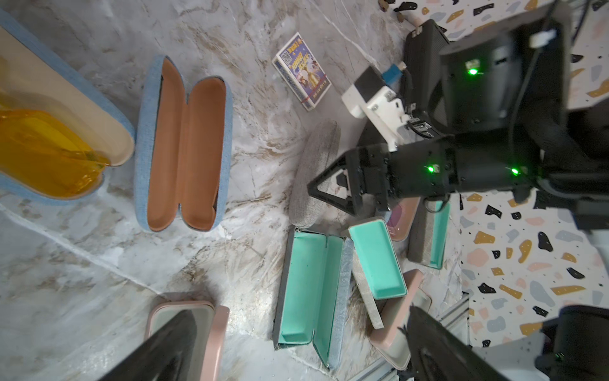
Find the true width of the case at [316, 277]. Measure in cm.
10
